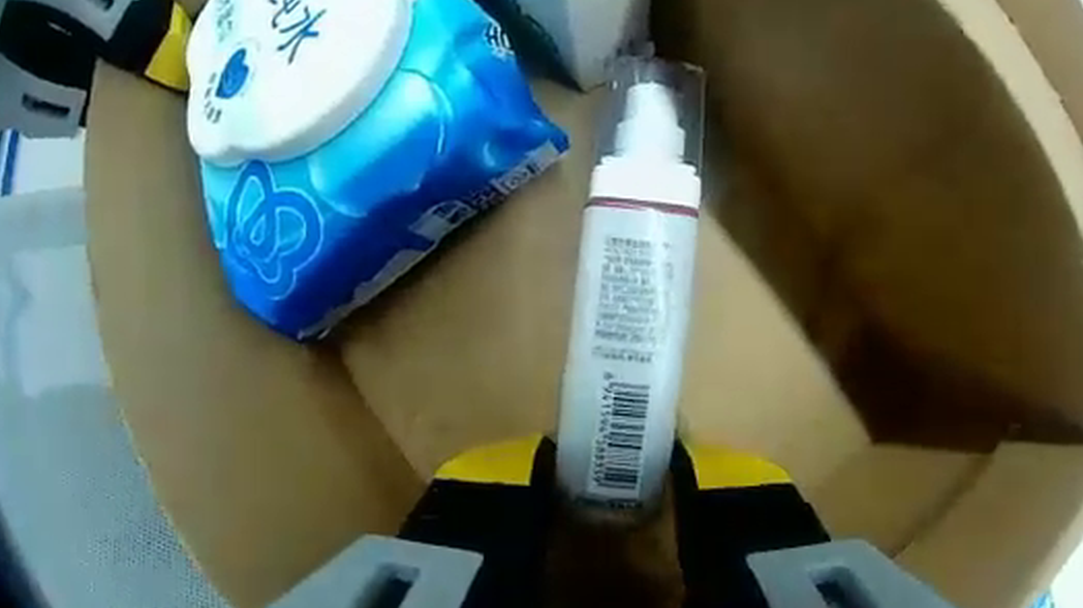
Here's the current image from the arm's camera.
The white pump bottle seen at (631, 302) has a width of 1 inch.
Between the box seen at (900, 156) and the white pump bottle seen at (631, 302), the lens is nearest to the box.
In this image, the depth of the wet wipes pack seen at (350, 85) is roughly 3 inches.
